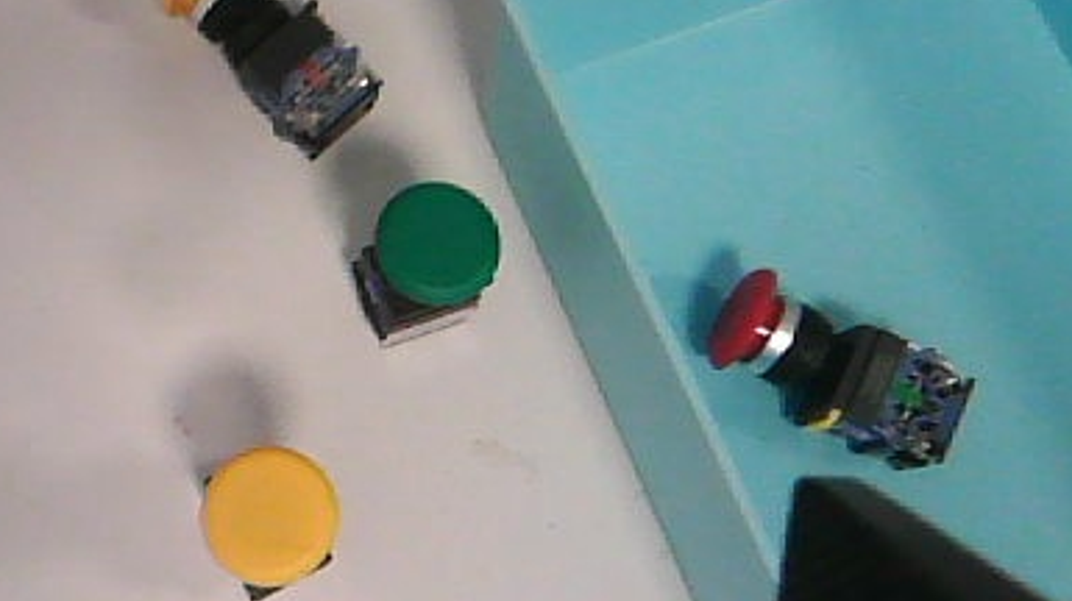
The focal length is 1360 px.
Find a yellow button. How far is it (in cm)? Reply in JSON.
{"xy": [271, 499], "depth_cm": 37.5}
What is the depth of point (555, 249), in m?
0.457
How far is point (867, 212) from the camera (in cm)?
49.1
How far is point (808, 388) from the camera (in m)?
0.453
